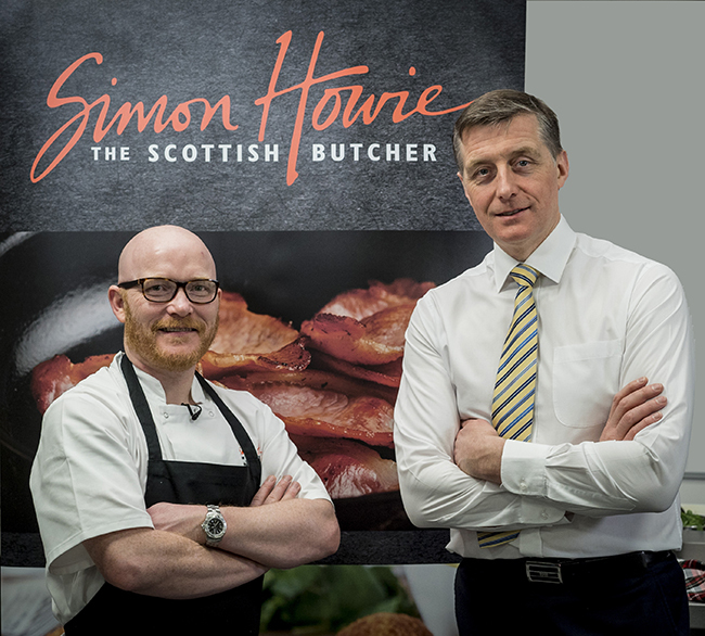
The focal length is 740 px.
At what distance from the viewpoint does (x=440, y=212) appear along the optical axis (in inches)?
120

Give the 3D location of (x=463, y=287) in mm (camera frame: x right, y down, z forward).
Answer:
(362, -101, 2416)

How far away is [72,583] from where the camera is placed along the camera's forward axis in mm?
2221

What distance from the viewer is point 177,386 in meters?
2.42

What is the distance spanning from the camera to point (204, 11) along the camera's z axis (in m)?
3.03

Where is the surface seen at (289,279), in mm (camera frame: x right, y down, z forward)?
(-260, -158, 3037)

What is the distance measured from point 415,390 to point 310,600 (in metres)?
1.27

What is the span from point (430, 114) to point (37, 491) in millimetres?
2004

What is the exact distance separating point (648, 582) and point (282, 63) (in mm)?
2295

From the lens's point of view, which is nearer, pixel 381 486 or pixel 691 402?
pixel 691 402

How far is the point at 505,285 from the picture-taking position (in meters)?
2.36

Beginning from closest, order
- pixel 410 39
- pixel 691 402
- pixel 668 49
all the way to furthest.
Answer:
pixel 691 402 < pixel 410 39 < pixel 668 49

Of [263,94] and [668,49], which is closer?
[263,94]

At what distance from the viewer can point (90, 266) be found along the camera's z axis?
3.06 metres

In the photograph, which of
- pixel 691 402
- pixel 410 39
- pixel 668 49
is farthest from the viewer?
pixel 668 49

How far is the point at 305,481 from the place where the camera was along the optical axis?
2.47m

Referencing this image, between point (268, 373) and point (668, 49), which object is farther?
point (668, 49)

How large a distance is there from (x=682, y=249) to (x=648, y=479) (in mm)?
2172

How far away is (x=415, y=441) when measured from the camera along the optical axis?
218 centimetres

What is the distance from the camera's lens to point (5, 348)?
3059 mm

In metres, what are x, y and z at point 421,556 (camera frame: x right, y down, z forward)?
(0.28, 0.98, 3.05)

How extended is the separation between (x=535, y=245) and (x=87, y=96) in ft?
6.38

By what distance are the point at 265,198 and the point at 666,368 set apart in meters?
1.72
